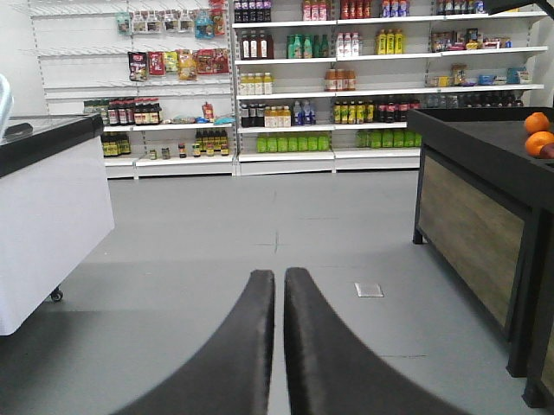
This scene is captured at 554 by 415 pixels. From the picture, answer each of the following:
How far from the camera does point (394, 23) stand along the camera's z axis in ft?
12.552

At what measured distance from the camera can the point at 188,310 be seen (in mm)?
1859

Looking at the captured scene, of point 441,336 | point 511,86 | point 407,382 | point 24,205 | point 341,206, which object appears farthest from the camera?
point 511,86

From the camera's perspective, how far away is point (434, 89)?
3800 millimetres

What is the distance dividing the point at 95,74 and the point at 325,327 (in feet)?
14.676

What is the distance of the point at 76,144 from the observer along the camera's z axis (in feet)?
5.195

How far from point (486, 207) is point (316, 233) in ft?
3.953

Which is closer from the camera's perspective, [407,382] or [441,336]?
[407,382]

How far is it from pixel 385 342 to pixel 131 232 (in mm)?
1778

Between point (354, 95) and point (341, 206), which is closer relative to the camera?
point (341, 206)

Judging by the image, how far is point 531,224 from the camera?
120.6 cm

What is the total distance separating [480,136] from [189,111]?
310.6 centimetres

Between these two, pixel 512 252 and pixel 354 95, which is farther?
pixel 354 95

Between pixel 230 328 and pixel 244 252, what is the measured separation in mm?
2324

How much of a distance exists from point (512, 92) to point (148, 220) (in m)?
3.345

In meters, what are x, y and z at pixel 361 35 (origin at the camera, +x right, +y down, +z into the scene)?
(0.789, -1.434, 3.911)

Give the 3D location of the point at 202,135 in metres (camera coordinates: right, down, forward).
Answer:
(-0.689, -0.552, 4.073)

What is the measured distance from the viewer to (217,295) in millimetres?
1966

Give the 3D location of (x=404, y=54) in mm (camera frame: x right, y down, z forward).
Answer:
(1169, -1254, 3866)

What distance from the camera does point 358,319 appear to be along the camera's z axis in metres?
1.760

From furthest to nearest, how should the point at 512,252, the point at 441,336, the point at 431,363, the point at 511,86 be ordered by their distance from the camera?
the point at 511,86 → the point at 441,336 → the point at 431,363 → the point at 512,252

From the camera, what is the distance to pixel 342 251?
2.370 metres

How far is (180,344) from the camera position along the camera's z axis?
164.3 cm
